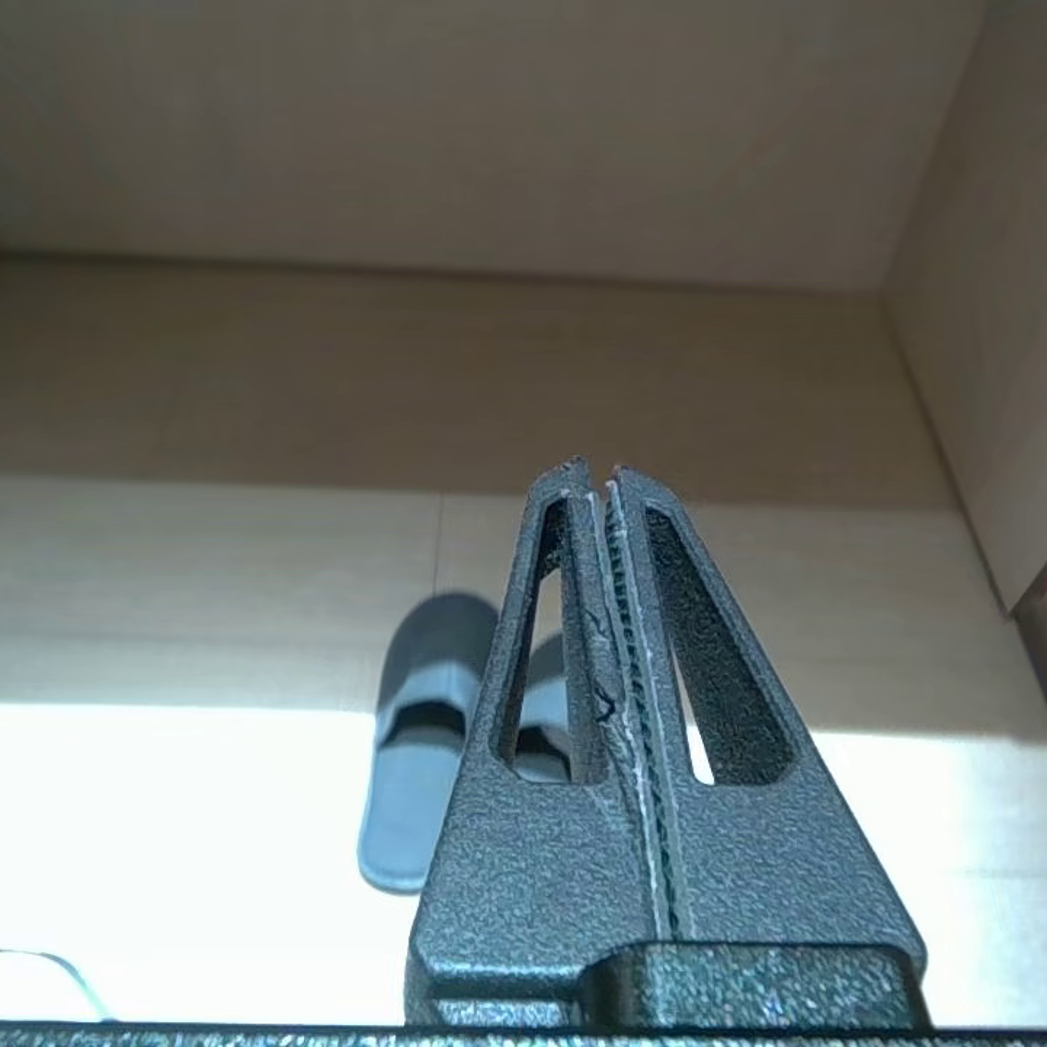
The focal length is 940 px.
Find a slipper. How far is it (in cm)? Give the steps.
Position in the image: (429, 671)
Edge pixels: (375, 885), (454, 594)
Span in the image = √((454 - 375)² + (885 - 594)²) = 302 px
Actual span ≈ 25.5 cm
Depth = focal length × actual span / span in the image = 940 × 25.5 / 302 = 79.4 cm
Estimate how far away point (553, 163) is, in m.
1.11
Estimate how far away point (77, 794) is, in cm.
75.3
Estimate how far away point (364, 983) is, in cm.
67.4
